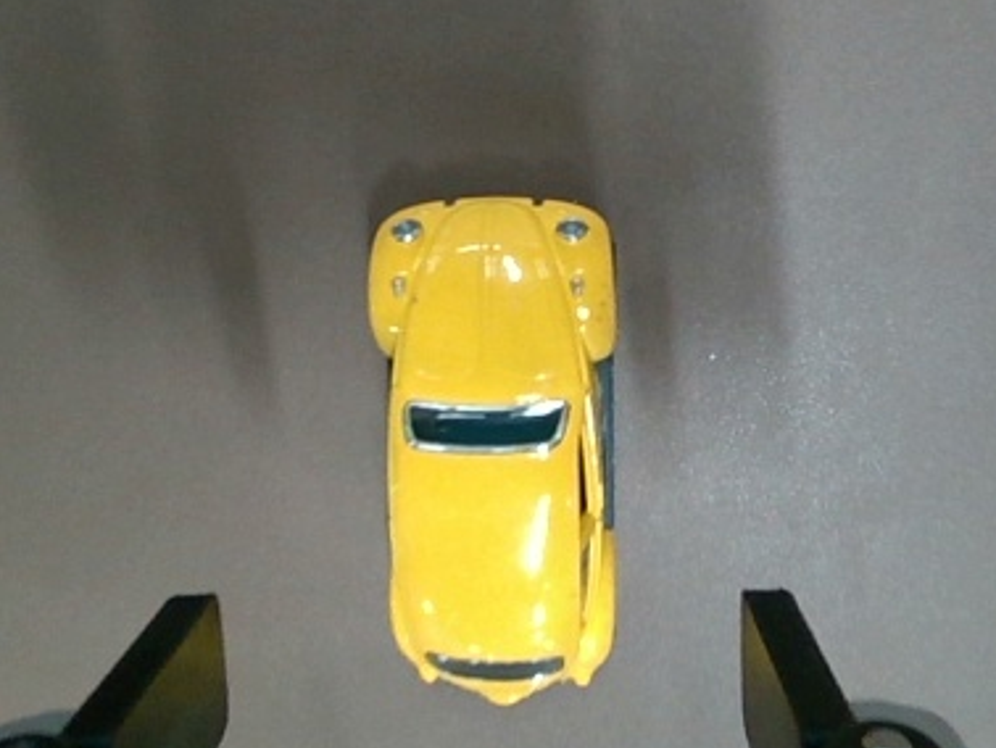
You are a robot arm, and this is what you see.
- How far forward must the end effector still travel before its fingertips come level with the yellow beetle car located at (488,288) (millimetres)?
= 8
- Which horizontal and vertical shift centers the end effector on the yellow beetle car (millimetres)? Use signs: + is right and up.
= +1, +52
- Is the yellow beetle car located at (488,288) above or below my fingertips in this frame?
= above
